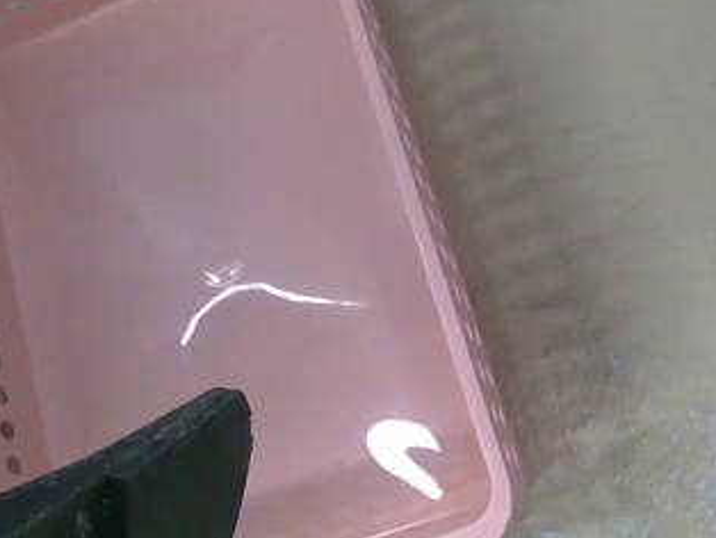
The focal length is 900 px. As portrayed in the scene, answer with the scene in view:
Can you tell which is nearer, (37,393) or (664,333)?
(664,333)

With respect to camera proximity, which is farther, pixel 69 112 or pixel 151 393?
pixel 69 112

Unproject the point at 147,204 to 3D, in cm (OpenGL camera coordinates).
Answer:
(-8.9, 2.8, -41.1)

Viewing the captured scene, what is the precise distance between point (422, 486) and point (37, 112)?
250 millimetres

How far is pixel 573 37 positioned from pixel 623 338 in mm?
124

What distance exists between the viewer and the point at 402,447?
348 millimetres

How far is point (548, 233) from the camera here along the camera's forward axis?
0.344m

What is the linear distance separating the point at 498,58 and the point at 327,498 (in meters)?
0.190

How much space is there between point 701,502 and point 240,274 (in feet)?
0.678

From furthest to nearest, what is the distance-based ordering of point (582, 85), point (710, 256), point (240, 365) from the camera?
point (240, 365) → point (582, 85) → point (710, 256)

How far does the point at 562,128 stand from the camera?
35.1 cm

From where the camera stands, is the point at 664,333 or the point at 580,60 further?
the point at 580,60

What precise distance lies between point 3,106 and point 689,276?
0.322m

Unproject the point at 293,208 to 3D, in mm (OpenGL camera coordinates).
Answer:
(-25, 25, -386)

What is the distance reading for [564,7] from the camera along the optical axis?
0.361 m

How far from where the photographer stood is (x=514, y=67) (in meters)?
0.363

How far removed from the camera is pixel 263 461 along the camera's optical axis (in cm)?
36.7

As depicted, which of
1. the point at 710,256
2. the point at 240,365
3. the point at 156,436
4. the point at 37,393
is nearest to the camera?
the point at 156,436

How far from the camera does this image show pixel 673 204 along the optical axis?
0.329 metres

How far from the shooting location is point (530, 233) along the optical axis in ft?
1.138

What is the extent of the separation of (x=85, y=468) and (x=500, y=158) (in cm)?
27.0

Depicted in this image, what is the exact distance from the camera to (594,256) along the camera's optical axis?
336 mm

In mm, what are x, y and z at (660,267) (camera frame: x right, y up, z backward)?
(114, 1, -326)
